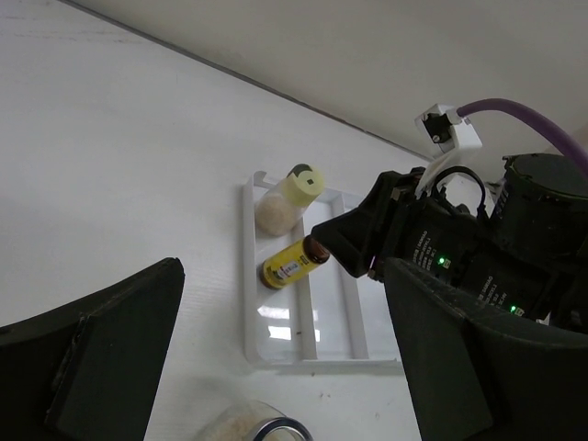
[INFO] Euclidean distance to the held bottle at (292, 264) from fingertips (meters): 0.275
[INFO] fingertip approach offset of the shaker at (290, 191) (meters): 0.232
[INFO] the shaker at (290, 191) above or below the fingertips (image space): above
